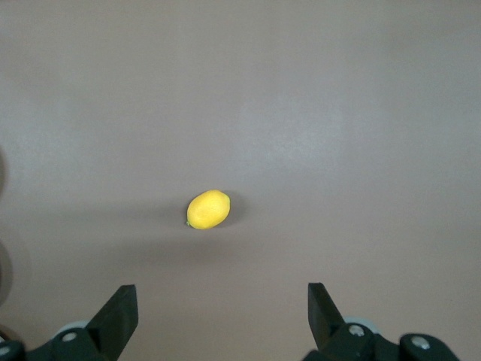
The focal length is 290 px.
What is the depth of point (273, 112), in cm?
55.9
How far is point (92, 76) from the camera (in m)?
0.561
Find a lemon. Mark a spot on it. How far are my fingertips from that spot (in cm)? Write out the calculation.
Where the fingertips would meet: at (223, 287), depth ≈ 16.4 cm
Lemon: at (209, 208), depth ≈ 52.4 cm
Forward = object depth − fingertip depth = 52.4 − 16.4 = 36.0 cm
Right of the fingertips ≈ -4.9 cm
Down from the fingertips ≈ -1.1 cm
Total distance = √(forward² + right² + down²) = √(36.0² + (-4.9)² + (-1.1)²) = 36.3 cm
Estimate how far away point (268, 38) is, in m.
0.555
